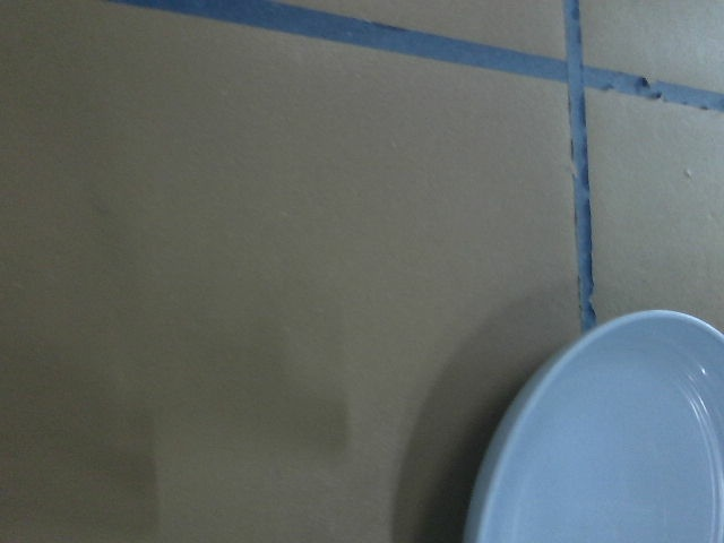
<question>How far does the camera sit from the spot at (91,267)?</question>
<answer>15.3 cm.</answer>
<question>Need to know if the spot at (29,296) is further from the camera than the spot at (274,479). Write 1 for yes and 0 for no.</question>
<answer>0</answer>
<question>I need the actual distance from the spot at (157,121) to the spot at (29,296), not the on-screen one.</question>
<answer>6.3 cm.</answer>
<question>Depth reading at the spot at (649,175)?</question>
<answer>26.1 cm.</answer>
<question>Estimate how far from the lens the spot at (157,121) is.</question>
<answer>16.2 cm.</answer>
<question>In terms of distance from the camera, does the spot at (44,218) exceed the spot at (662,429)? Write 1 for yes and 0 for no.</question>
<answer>0</answer>
